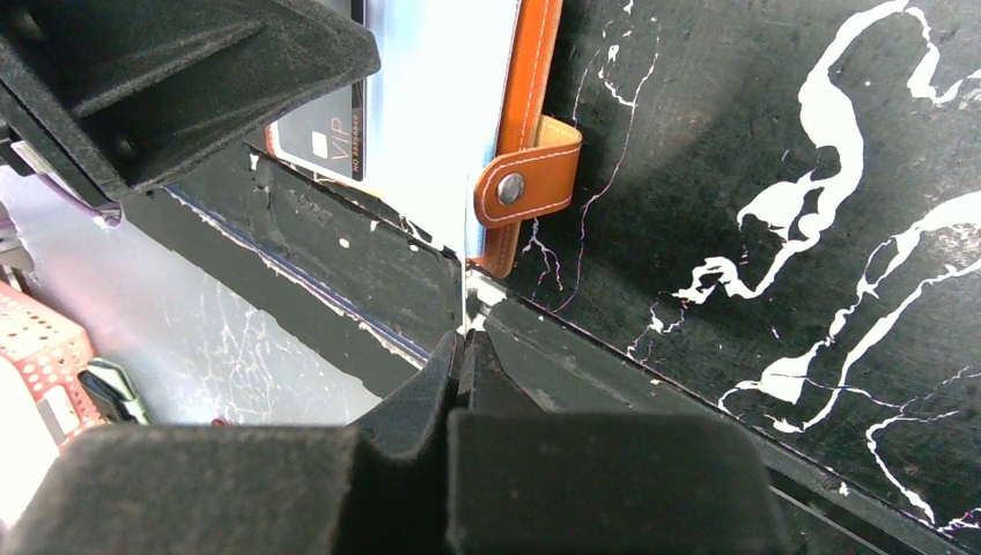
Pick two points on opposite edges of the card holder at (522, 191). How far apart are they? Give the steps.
Real span ≈ 2.6 cm
Edge pixels: (500, 131), (579, 151)
Apparent span = √((579 - 500)² + (151 - 131)²) = 81 px
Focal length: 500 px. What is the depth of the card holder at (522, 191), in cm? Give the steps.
Distance from the camera = focal length · real span / apparent span = 500 · 2.6 / 81 = 16.0 cm
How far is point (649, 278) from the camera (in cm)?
18.3
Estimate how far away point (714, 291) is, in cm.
17.2
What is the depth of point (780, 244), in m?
0.155
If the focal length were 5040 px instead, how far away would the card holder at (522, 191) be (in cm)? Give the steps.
Distance from the camera = focal length · real span / apparent span = 5040 · 2.6 / 81 = 161.8 cm
